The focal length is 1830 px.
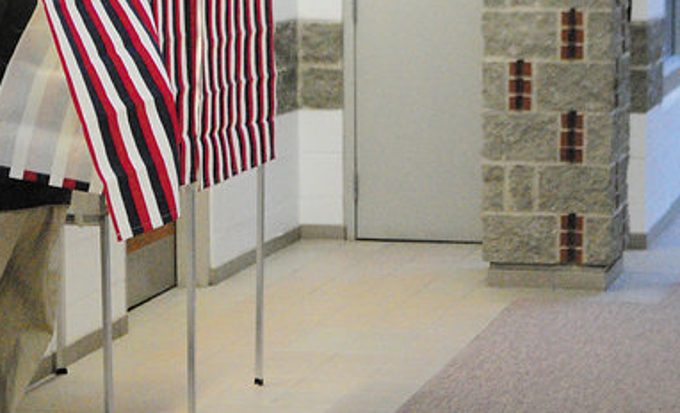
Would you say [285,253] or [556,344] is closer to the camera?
[556,344]

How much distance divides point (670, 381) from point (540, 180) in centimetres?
152

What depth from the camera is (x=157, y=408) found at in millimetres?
5471

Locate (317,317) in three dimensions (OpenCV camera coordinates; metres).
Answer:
(-0.08, 0.41, 6.71)

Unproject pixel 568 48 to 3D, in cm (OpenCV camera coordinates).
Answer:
(87, -60, 692)

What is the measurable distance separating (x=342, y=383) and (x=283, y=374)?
0.23 metres

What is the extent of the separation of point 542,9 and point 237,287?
164 cm

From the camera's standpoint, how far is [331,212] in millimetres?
8350

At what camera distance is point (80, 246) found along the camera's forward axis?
6012 mm

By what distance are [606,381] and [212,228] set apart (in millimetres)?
2154

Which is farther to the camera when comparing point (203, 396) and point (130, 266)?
point (130, 266)

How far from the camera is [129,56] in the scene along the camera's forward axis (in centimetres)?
405

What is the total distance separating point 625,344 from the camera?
6.19m

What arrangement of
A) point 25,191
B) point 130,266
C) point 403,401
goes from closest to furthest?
point 25,191 → point 403,401 → point 130,266

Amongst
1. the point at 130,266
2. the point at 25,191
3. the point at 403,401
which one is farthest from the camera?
the point at 130,266

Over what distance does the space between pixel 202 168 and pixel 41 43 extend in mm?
903

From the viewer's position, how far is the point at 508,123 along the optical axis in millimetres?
7039

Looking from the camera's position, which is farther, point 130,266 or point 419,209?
point 419,209

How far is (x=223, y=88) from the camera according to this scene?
503 cm

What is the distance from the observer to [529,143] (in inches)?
277

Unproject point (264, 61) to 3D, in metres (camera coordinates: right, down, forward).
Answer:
(-0.22, -0.42, 5.31)

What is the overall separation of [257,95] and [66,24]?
4.63 ft

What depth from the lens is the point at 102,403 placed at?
5.55 m
